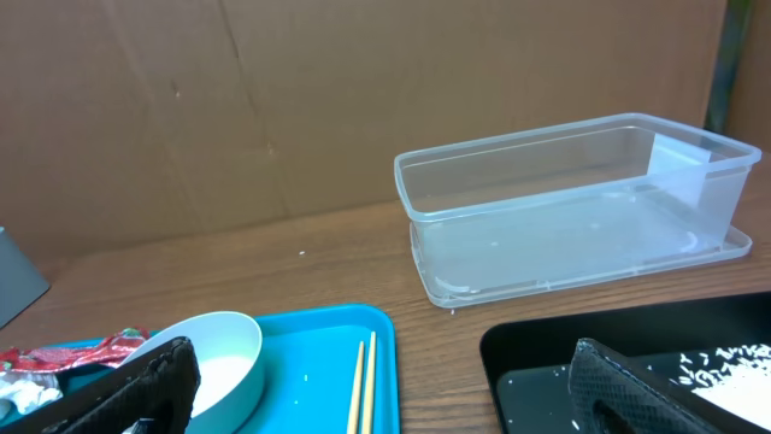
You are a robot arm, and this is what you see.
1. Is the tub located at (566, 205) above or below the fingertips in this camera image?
above
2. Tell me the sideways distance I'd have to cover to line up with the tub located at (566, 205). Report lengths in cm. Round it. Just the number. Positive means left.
-16
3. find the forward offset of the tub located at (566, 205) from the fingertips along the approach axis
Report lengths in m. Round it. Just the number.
0.24
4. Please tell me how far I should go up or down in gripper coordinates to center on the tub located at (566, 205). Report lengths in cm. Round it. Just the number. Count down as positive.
6
